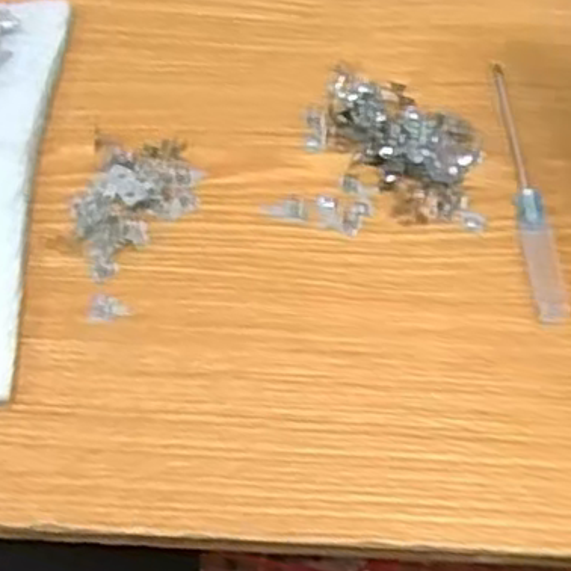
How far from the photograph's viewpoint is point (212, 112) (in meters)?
0.390

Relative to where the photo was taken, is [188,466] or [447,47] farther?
[447,47]

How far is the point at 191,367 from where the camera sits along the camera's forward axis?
33.6 cm

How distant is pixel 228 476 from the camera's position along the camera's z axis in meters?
0.316

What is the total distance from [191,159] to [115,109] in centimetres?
4.1

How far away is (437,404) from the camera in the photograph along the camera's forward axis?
0.326 metres

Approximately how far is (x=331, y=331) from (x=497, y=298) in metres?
0.061

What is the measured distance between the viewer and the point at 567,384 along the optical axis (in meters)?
0.328

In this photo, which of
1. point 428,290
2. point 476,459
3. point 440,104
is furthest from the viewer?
point 440,104

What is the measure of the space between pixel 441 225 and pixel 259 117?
0.088 m

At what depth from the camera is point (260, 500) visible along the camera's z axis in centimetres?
31.3

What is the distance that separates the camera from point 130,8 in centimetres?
42.3

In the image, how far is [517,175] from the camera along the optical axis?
36.5 centimetres

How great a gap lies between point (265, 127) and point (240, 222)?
4.6cm

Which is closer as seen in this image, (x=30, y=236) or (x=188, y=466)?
(x=188, y=466)

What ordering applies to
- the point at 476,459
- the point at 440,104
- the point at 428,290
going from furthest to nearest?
the point at 440,104, the point at 428,290, the point at 476,459

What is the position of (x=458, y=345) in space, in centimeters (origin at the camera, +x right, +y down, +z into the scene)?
(6.0, 2.1, 33.7)

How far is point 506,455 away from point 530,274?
0.216 feet

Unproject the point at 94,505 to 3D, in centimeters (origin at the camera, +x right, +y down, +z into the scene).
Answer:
(-6.1, 7.0, 31.5)

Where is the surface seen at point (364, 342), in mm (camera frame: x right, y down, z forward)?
(28, 20, 339)

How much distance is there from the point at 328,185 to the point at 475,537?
0.140 m

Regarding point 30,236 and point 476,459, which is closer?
point 476,459

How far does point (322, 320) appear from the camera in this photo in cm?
34.4
